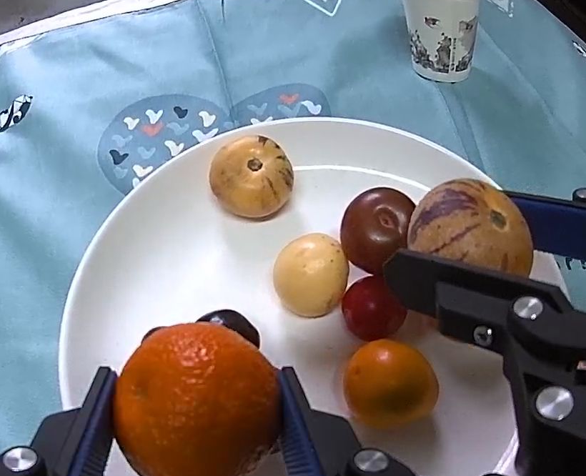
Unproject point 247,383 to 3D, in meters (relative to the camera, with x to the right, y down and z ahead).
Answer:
(-0.010, 0.034, 0.098)

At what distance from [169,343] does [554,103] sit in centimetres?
37.9

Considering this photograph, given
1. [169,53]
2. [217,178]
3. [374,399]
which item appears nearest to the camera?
[374,399]

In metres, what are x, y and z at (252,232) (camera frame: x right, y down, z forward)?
(-0.023, -0.003, 0.246)

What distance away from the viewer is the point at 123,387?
95 millimetres

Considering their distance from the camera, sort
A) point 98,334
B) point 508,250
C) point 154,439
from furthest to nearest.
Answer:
point 98,334
point 508,250
point 154,439

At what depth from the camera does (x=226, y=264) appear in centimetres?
23.3

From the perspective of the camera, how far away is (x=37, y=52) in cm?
35.9

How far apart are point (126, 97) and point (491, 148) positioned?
10.97 inches

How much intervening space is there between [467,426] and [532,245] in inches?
4.31

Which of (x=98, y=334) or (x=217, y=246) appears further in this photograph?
(x=217, y=246)

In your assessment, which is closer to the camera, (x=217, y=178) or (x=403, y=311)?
(x=403, y=311)

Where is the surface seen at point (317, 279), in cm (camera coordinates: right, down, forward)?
(1.1, 1.8, 20.0)

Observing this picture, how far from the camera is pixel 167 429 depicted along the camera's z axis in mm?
87

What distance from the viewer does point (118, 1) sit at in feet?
1.351

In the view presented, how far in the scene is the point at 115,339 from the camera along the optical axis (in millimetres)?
193

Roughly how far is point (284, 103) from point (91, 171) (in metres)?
0.145

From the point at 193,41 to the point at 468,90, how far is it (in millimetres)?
238

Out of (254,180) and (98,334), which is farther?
(254,180)

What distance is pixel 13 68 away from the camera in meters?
0.345

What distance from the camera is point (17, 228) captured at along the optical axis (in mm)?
243

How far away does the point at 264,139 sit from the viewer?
238mm

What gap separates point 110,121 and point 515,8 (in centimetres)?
46.1
